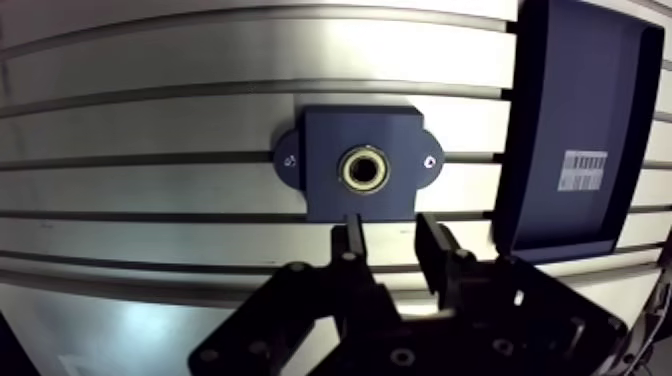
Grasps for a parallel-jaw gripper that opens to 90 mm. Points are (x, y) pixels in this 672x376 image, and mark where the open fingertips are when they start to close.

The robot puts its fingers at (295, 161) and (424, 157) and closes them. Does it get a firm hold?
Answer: Yes

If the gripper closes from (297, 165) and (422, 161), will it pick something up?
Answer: Yes

